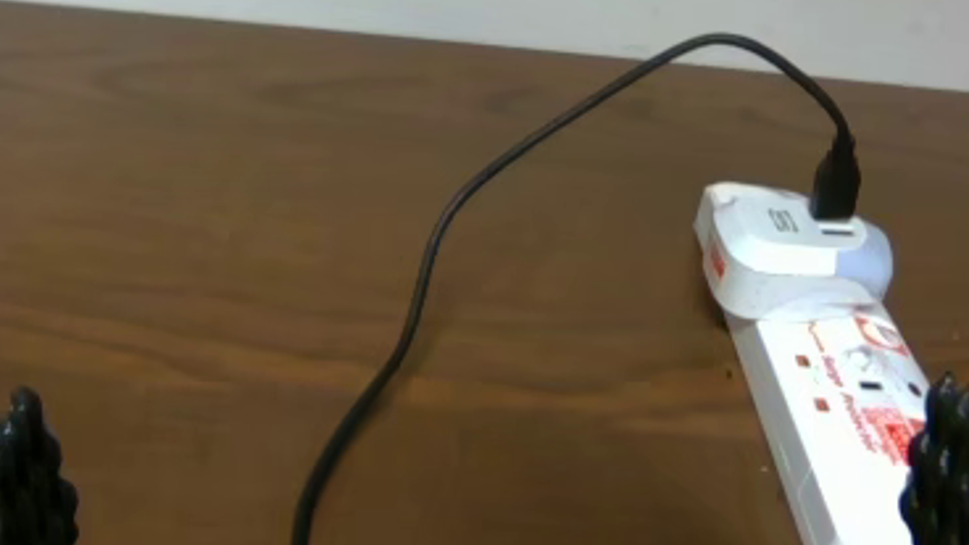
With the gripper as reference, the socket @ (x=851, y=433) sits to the right.
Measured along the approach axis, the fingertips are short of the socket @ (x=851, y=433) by sixteen centimetres.
